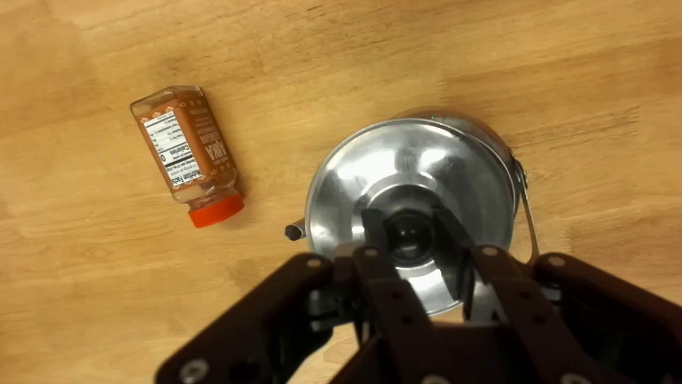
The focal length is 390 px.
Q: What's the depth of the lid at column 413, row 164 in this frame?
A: 18 cm.
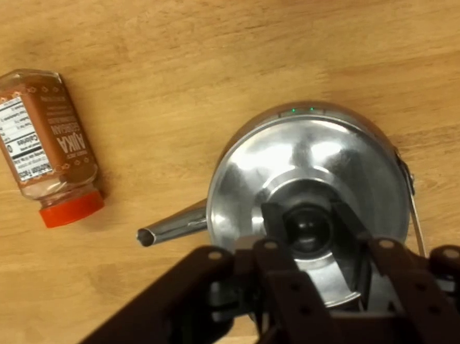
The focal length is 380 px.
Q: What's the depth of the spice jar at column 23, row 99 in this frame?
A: 25 cm.
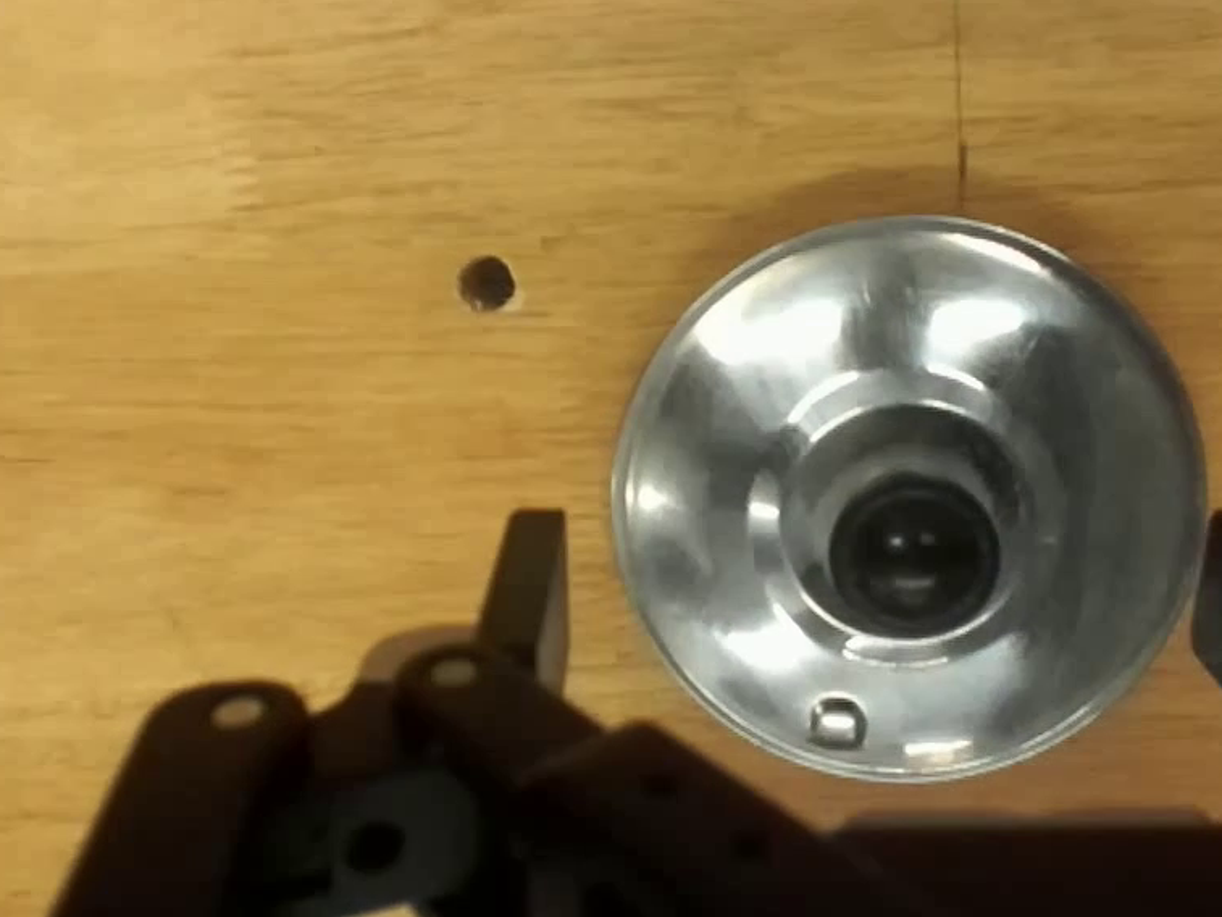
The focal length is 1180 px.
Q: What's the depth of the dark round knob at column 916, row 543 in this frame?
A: 18 cm.
